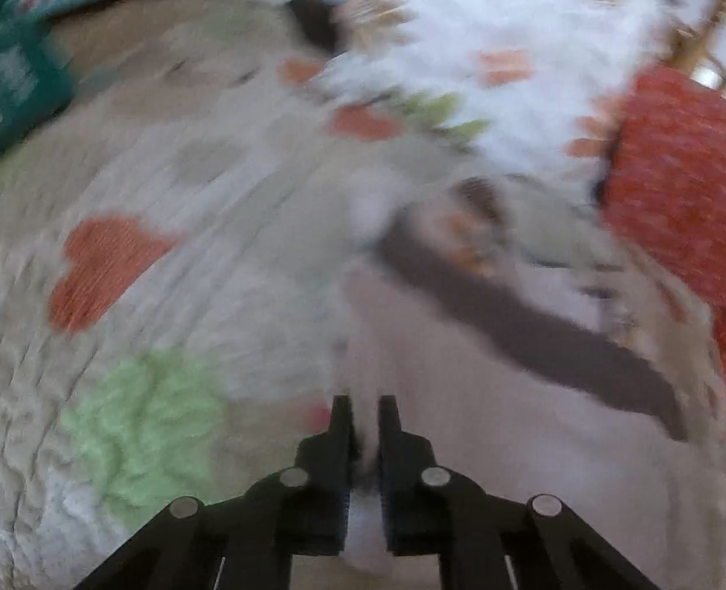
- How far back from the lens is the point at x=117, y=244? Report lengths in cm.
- 19.1 cm
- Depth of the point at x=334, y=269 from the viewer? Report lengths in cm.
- 24.9 cm
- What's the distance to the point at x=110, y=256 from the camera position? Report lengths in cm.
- 18.4 cm
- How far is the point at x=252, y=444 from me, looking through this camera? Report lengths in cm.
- 15.7 cm
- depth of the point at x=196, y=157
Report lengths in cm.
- 25.9 cm
